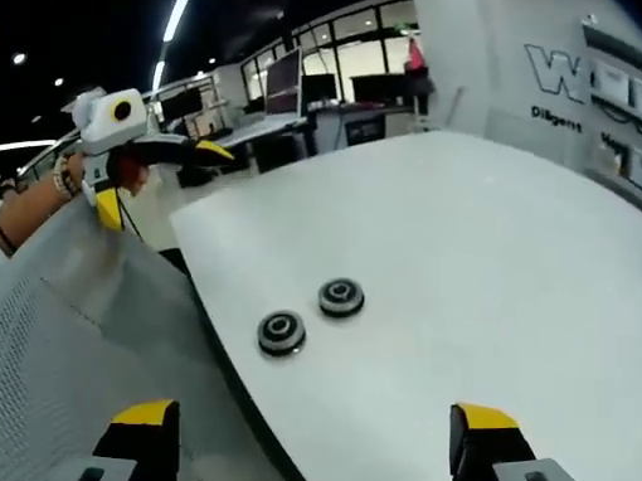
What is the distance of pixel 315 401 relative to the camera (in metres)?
0.176

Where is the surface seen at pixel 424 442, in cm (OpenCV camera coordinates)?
(7.4, 13.6, 13.4)

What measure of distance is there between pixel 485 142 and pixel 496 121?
0.294 metres

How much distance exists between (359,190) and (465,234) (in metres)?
0.223

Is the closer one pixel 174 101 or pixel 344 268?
pixel 344 268

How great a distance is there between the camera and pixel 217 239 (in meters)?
0.409

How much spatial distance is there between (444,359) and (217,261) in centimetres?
31.1

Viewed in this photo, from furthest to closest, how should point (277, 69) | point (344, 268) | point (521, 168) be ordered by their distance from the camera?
1. point (277, 69)
2. point (521, 168)
3. point (344, 268)

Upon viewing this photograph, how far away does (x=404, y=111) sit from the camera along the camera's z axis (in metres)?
2.142

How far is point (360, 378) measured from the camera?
7.40 inches

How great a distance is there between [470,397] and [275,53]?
493.2cm

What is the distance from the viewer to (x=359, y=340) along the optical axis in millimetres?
220

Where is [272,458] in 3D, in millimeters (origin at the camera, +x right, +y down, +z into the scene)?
(-35, 155, 141)

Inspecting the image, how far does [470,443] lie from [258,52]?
5.292 metres

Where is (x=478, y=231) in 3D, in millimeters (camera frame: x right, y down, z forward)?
(233, -20, 345)

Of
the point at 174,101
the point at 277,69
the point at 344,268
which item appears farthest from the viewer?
the point at 174,101

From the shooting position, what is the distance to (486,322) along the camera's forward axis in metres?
0.212

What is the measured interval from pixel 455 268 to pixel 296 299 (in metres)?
0.186

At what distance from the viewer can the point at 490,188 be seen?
47.7 centimetres

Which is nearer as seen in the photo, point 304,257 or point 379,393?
point 379,393

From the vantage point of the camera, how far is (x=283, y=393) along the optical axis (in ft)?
0.602

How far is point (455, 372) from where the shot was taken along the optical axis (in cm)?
17.7

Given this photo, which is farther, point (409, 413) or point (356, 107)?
point (356, 107)
